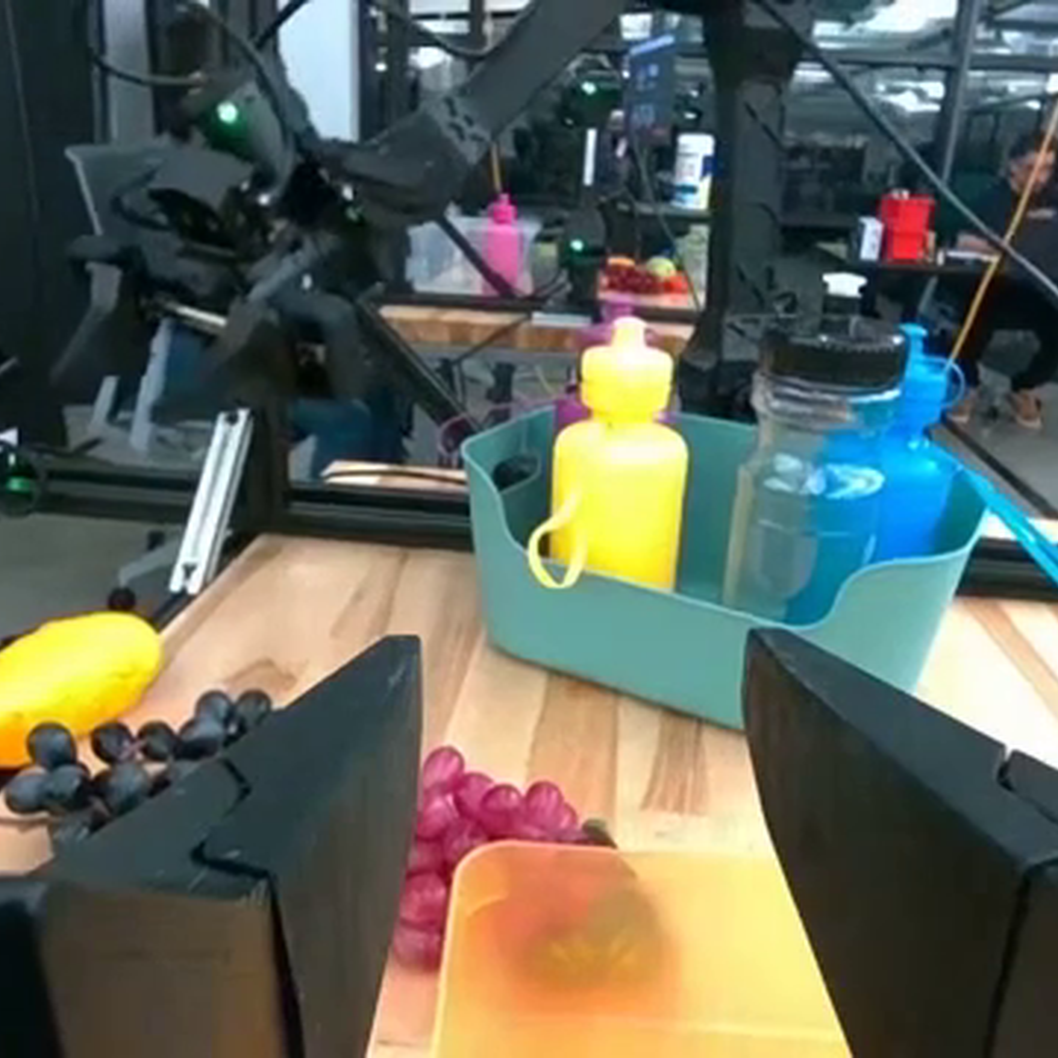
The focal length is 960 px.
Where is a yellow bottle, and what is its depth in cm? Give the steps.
Pixel: (618, 468)
Edge pixels: (601, 571), (627, 319)
Size in the image = √((627 - 601)² + (571 - 319)²) = 253 px
Actual size ≈ 13.3 cm
Depth = focal length · actual size / size in the image = 960 · 13.3 / 253 = 50.5 cm
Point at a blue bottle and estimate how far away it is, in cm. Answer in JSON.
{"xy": [918, 468], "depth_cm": 50.3}
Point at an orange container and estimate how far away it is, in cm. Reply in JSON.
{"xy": [624, 953], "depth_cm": 31.9}
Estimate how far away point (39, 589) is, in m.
2.46
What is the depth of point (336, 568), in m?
0.68
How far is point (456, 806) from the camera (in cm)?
35.5
